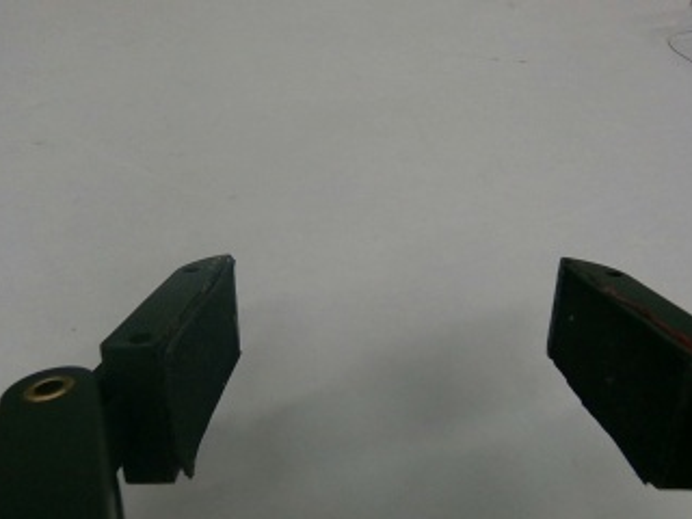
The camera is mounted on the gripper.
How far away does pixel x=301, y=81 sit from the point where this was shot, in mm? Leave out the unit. 273
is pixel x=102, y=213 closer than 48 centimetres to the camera yes
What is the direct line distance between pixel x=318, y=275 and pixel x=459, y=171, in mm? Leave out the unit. 93
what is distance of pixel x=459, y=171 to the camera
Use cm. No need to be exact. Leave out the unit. 23
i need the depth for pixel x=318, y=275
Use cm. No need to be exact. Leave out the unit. 18
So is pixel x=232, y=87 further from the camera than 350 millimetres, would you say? no
